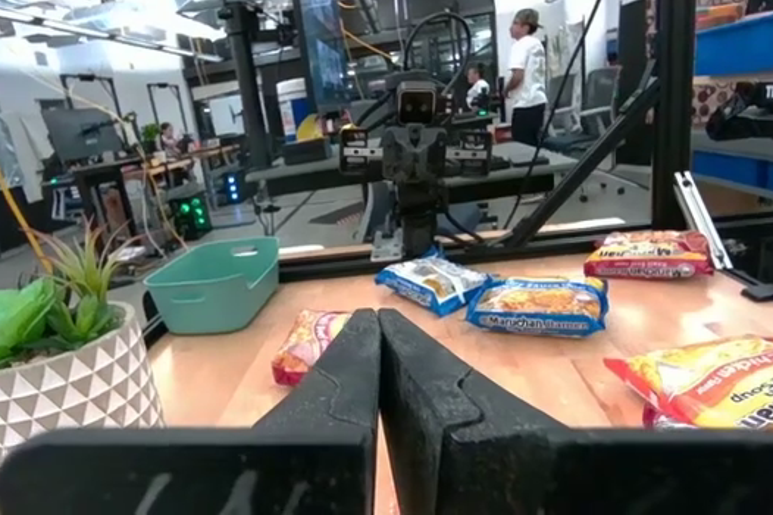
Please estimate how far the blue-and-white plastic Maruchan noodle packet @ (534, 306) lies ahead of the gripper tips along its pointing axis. Roughly 34.2 cm
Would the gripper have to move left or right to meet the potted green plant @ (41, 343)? Left
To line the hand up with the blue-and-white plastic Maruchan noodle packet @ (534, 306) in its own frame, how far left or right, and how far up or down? Right: 19.0 cm, then down: 16.0 cm
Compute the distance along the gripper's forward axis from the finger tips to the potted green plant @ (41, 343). Roughly 19.2 cm
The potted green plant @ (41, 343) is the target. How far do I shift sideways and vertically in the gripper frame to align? Left: 21.7 cm, then down: 11.6 cm
